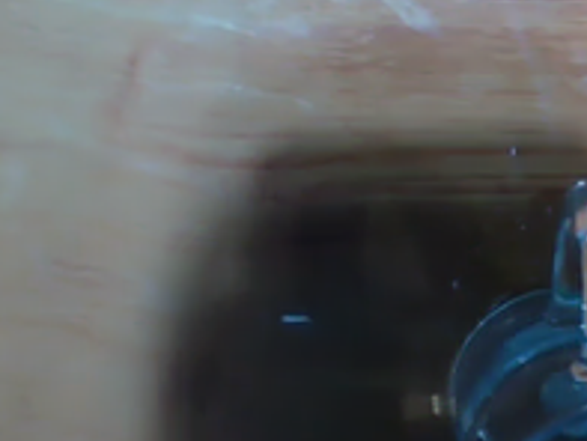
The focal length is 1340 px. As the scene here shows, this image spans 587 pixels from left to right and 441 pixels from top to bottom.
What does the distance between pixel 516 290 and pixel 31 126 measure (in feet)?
0.528

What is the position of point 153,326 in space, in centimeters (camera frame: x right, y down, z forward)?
(-4.5, 3.4, 43.3)

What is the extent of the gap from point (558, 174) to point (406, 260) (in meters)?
0.055

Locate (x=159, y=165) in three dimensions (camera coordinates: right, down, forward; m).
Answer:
(-0.042, -0.017, 0.421)

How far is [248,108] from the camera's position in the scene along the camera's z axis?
1.363ft

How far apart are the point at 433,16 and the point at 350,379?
0.391ft

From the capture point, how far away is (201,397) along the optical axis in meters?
0.438

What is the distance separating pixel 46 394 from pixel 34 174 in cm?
7.3

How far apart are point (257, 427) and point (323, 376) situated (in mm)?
28

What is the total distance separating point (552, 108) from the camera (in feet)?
1.353

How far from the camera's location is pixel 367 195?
42.1 cm

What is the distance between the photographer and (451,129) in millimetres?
415

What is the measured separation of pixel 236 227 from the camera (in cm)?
42.4

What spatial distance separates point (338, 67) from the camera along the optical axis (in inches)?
16.21

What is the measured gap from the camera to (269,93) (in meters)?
0.414

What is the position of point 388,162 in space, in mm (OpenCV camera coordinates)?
(30, -18, 418)

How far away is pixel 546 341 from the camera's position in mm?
395
